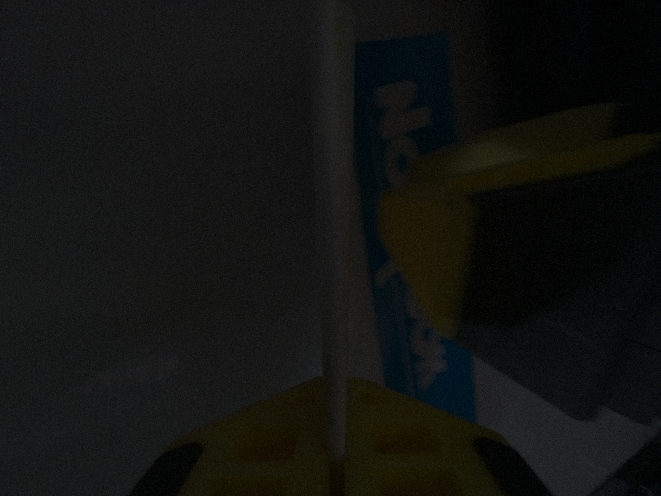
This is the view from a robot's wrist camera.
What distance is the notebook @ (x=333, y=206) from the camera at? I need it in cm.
6.3
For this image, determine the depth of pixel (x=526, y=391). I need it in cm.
23.5
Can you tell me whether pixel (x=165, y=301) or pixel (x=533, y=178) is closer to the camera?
pixel (x=533, y=178)
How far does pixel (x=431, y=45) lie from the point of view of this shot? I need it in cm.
14.0
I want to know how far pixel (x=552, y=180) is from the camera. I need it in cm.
7.6
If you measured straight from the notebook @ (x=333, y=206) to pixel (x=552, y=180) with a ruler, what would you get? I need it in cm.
4.4
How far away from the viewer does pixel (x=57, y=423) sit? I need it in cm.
9.9
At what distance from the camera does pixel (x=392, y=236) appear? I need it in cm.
10.6
